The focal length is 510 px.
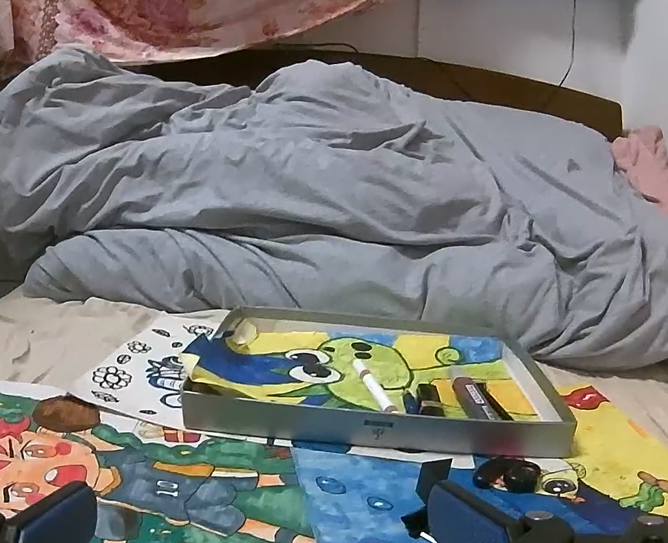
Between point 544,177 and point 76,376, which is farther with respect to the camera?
point 544,177

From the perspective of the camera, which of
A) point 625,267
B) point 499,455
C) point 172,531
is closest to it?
point 172,531

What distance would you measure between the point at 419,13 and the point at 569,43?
1.587 feet

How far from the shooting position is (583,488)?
0.358m

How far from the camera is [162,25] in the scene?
1185mm

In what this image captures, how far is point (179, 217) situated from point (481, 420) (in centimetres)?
51.2

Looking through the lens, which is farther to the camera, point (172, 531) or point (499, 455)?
point (499, 455)

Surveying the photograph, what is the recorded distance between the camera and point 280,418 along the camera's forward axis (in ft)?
1.333

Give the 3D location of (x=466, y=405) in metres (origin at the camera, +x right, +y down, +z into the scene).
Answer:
(0.129, 0.122, 0.468)

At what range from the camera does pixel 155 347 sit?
57.6 centimetres

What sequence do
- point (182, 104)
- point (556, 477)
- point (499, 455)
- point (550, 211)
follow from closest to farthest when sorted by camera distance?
1. point (556, 477)
2. point (499, 455)
3. point (550, 211)
4. point (182, 104)

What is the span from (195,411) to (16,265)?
599 mm

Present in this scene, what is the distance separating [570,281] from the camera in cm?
67.2

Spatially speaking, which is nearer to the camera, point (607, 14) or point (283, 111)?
point (283, 111)

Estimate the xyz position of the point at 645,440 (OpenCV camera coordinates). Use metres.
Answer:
(0.324, 0.153, 0.435)

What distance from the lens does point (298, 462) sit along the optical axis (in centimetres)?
38.2

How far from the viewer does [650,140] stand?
3.850 feet

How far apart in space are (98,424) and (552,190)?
2.437 ft

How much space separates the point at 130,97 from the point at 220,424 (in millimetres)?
693

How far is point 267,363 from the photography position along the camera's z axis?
56.1 centimetres

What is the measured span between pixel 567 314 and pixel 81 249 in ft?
2.318

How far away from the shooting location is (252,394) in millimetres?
470

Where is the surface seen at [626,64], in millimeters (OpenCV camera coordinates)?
(990, -730, 1429)
